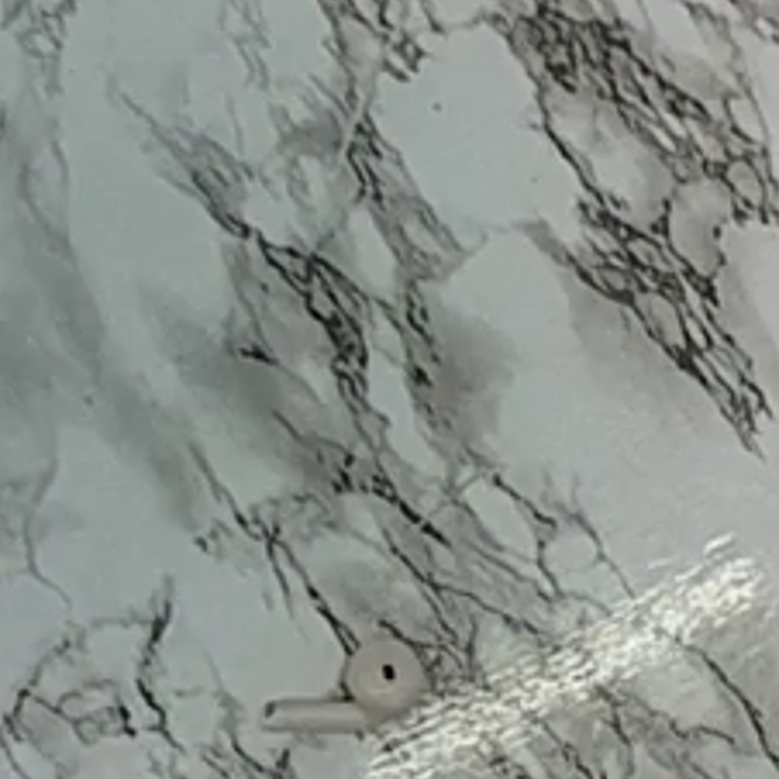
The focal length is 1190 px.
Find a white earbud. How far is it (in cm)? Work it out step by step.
Pixel: (380, 680)
Endpoints: (296, 733), (417, 659)
Apparent size = sqrt((417 - 296)^2 + (733 - 659)^2) = 142 px
Physical size ≈ 2.9 cm
Depth = focal length * physical size / apparent size = 1190 * 2.9 / 142 = 24.3 cm
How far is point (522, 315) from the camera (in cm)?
26.3
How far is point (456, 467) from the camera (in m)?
0.251
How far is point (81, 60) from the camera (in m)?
0.299
